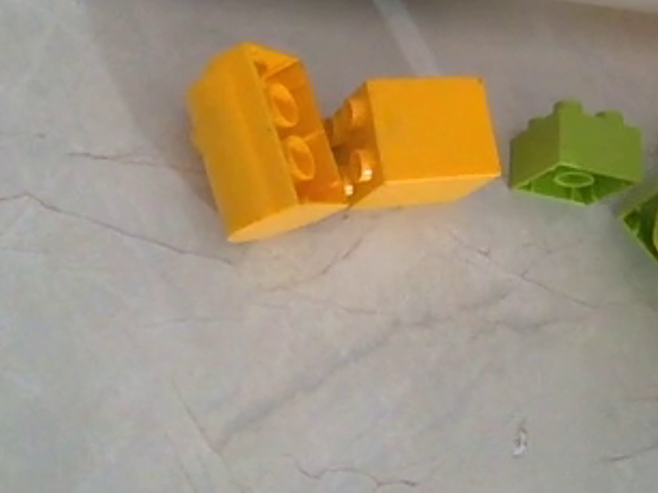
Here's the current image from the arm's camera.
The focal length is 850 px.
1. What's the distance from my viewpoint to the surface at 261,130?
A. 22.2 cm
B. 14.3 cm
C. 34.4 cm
A
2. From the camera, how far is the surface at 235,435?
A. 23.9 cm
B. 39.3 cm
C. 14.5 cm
A
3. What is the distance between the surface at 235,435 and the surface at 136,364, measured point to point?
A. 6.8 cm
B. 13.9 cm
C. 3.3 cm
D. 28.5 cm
C
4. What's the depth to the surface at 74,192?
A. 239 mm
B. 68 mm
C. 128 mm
A
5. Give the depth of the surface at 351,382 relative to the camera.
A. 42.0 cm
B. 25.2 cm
B
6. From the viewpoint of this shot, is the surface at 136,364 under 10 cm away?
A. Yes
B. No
B
